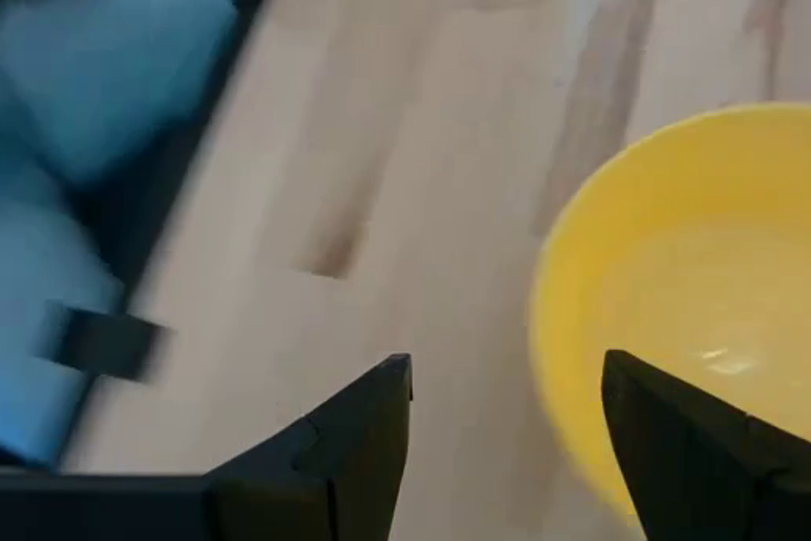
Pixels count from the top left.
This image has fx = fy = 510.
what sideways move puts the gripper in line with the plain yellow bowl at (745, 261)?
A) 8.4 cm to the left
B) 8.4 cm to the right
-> B
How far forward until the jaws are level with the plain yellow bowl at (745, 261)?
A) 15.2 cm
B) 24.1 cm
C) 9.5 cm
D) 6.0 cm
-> D
